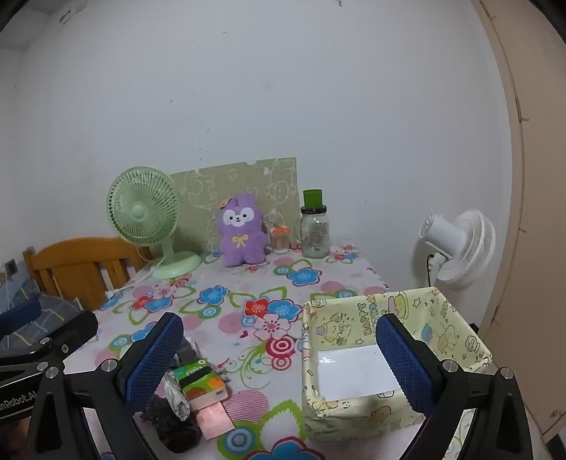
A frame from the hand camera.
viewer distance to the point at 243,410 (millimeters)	224
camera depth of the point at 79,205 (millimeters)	695
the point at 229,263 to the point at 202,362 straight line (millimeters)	386
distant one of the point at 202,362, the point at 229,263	point at 229,263
